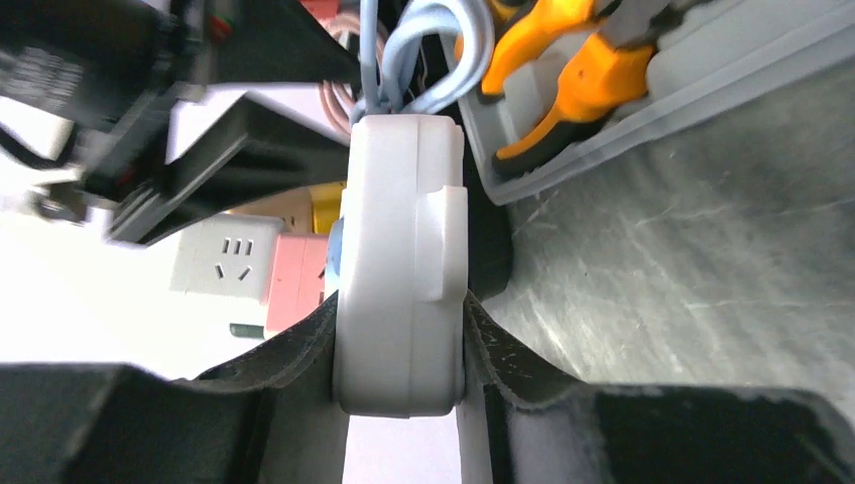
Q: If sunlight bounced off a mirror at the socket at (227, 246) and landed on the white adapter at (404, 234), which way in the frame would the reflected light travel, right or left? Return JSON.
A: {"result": "right"}
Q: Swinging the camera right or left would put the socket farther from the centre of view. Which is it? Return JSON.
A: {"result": "right"}
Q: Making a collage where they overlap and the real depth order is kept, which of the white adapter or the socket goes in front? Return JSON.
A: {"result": "the white adapter"}
